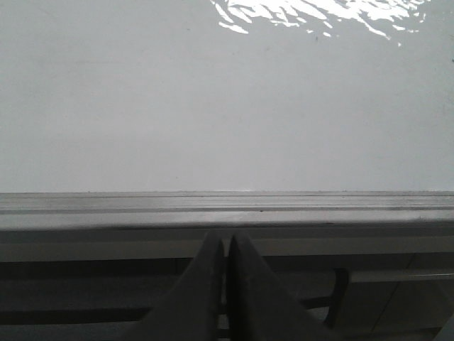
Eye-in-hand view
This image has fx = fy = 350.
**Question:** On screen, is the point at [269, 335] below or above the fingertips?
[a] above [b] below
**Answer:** b

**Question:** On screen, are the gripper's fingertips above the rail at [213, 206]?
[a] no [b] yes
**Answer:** a

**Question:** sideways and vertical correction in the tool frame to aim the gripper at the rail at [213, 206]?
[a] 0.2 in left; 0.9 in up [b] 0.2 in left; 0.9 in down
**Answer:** b

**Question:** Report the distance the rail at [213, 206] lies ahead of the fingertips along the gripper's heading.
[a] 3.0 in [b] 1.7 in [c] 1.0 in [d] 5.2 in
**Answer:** a

